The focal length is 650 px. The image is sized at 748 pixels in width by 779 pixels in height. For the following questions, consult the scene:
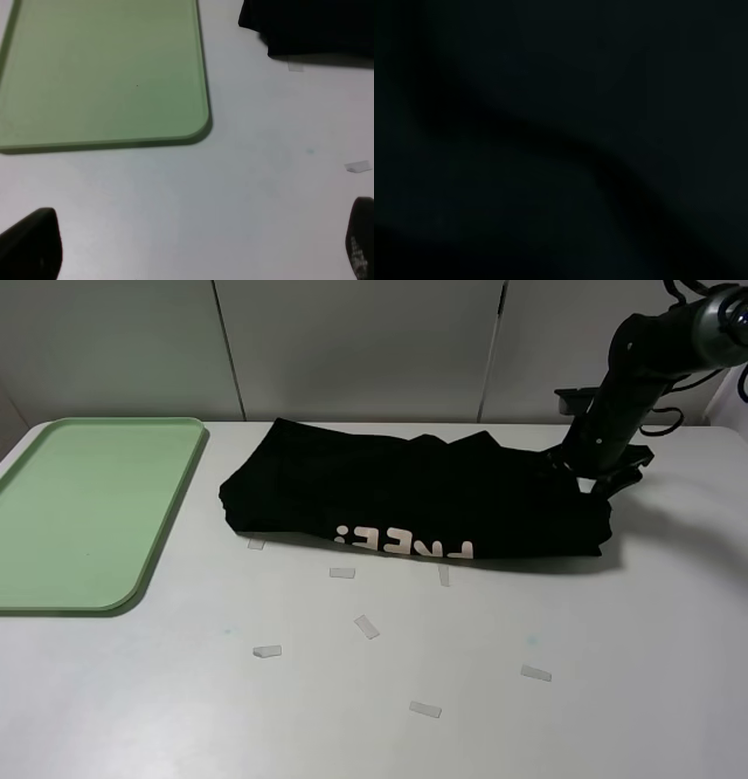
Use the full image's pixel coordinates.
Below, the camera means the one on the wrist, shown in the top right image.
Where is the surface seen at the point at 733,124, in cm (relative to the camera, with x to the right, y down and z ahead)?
(3.5, -0.3, 13.1)

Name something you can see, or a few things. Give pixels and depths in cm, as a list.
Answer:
- black cloth [576,60]: 13.0 cm

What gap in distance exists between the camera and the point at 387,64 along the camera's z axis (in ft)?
0.439

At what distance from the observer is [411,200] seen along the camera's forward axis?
0.469 feet

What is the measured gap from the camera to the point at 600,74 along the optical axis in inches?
5.13

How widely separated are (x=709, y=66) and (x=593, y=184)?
0.035m

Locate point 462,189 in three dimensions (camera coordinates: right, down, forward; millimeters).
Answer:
(-21, 11, 141)

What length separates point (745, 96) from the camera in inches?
5.09

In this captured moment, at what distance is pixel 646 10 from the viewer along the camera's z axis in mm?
126

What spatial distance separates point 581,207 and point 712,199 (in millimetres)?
28

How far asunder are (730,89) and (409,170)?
0.228 feet

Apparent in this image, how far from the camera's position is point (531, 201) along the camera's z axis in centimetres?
14.0

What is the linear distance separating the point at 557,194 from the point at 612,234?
0.048 ft

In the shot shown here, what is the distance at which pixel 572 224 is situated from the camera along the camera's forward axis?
14.1 centimetres

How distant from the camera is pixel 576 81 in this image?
0.131m
